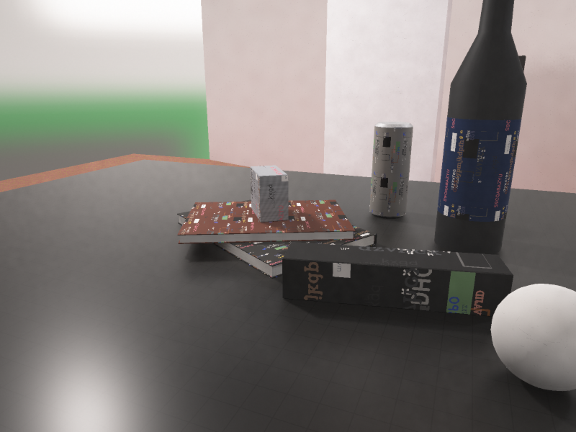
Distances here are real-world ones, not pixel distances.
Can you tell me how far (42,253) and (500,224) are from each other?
0.524 m

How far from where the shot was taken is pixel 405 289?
36.1 cm

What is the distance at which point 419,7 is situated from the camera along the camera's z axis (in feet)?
4.572

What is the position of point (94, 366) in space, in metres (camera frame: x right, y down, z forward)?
(-0.133, 0.104, 0.294)

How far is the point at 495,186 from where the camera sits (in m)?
0.459

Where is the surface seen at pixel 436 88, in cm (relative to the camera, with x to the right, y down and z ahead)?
(50.4, -43.0, 144.0)

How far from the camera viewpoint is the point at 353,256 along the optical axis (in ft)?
1.235

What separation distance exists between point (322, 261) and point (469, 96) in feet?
0.790

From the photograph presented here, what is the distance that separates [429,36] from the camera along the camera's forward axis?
1405 mm

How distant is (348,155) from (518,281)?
1240 millimetres

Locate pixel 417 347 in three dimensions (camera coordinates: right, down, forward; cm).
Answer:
(9.5, 9.7, 31.4)

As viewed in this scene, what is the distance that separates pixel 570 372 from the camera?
0.240 metres

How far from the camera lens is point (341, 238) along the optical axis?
491 millimetres

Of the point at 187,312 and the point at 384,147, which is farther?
the point at 384,147

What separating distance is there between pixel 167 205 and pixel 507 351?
1.792 ft

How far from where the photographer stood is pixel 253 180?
0.544m

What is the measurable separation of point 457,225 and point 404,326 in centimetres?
19.0

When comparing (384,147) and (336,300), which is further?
(384,147)

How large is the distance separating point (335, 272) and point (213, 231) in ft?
0.576

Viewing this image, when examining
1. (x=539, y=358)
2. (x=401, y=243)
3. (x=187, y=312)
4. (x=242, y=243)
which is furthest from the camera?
(x=401, y=243)

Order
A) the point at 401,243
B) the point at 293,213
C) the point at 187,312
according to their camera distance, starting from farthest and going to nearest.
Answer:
the point at 293,213 → the point at 401,243 → the point at 187,312

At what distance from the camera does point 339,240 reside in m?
0.488

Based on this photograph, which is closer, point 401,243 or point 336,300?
point 336,300
